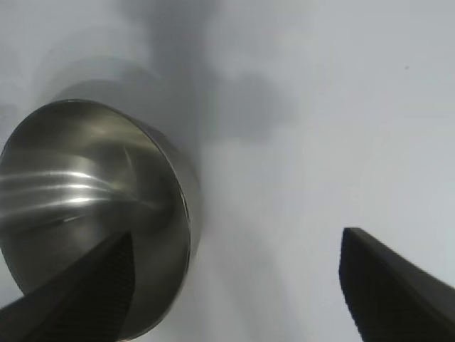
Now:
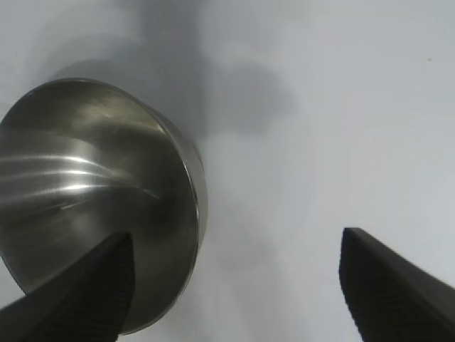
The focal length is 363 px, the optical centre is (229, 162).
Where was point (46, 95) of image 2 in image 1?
[48, 115]
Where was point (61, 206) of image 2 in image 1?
[63, 219]
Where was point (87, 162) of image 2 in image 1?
[89, 177]
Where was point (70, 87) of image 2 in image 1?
[71, 108]
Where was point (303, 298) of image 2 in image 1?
[294, 303]
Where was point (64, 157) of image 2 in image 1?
[66, 173]
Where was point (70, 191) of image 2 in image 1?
[72, 204]
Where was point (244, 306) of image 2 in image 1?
[239, 311]
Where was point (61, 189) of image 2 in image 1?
[63, 202]
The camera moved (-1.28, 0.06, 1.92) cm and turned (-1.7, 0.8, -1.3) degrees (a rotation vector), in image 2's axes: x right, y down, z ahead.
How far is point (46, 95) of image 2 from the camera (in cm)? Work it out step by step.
Same point in image 1: (48, 115)
Lens distortion: small
With the camera's turn undone = (48, 115) rotated by (1.7, -0.8, 1.3) degrees = (42, 99)
Parallax in x = 42 - 46 = -4 px, too small to triangulate
Depth ~ 28.4 cm
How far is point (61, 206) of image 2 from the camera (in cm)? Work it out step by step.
Same point in image 1: (63, 219)
Lens distortion: small
With the camera's turn undone = (63, 219) rotated by (1.7, -0.8, 1.3) degrees = (56, 205)
Parallax in x = 56 - 61 = -5 px, too small to triangulate
Depth ~ 35.2 cm
